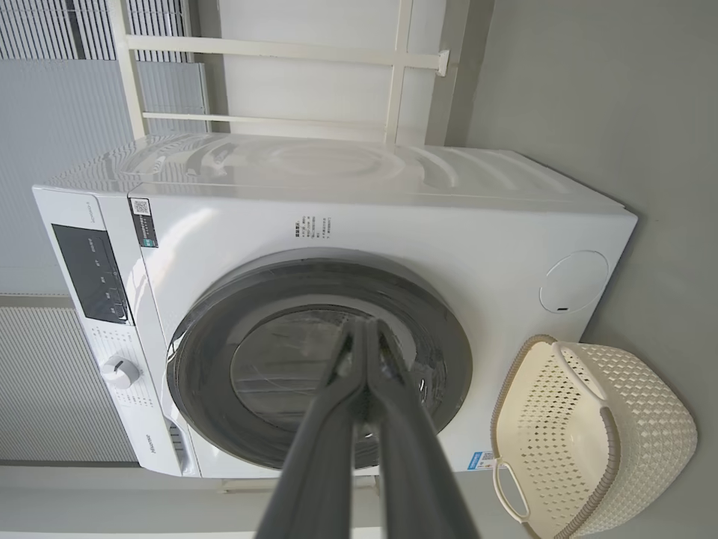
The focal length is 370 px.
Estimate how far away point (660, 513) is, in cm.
44.5
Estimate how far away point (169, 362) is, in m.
0.494
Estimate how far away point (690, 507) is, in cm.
40.5
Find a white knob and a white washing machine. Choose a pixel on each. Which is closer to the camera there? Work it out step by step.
White knob: pixel (120, 373), depth ≈ 53.1 cm
White washing machine: pixel (237, 240), depth ≈ 45.1 cm
Compare the depths: 45.1 < 53.1
Closer to the camera: white washing machine
